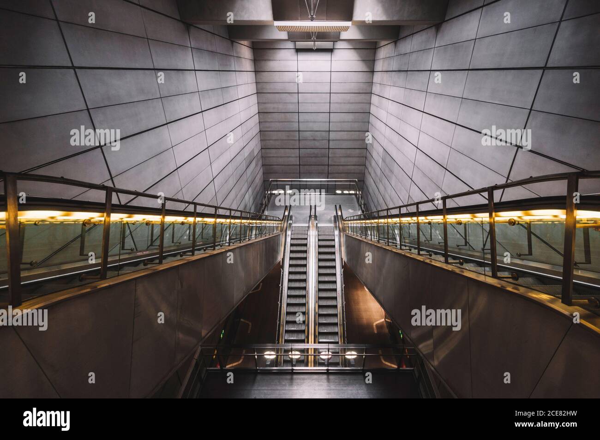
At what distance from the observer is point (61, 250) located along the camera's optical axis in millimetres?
2199

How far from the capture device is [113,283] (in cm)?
232

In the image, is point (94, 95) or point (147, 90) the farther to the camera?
point (147, 90)

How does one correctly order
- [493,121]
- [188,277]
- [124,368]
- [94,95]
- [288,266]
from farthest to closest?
[288,266]
[493,121]
[94,95]
[188,277]
[124,368]

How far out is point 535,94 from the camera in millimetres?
5094

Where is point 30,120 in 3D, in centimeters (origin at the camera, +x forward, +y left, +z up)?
(411, 414, 152)

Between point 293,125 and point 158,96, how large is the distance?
13.2 metres

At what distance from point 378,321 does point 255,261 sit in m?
8.95

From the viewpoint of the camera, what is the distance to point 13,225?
1606mm

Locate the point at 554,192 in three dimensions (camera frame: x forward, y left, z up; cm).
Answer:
(446, -423, 45)

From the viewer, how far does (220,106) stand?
12125 mm

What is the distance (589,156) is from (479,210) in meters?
2.94

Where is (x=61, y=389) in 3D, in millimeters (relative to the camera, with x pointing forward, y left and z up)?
(1740, 1551, -1103)

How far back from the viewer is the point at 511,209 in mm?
2363

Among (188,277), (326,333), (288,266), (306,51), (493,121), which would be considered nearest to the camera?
(188,277)

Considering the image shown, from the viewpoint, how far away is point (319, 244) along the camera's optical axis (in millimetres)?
13867

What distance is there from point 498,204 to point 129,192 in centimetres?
361

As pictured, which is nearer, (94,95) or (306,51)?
(94,95)

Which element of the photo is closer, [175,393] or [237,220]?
[175,393]

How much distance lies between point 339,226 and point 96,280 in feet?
43.3

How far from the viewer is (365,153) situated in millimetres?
21062

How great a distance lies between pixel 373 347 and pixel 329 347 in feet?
4.17

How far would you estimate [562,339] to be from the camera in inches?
63.0
